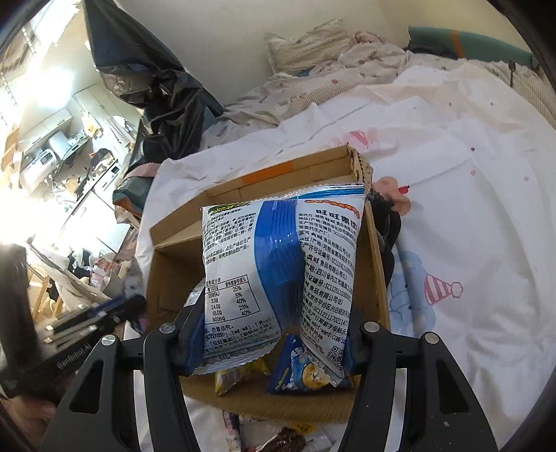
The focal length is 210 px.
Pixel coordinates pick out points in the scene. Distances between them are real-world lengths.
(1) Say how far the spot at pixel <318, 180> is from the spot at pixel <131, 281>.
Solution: roughly 30.7 cm
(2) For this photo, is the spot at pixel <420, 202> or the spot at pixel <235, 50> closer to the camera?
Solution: the spot at pixel <420, 202>
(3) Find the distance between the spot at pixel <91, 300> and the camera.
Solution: roughly 101.2 cm
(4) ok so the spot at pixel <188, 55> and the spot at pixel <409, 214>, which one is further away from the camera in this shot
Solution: the spot at pixel <188, 55>
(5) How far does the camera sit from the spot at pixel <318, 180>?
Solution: roughly 35.2 cm
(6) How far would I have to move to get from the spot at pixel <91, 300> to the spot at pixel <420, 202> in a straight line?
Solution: roughly 177.6 cm
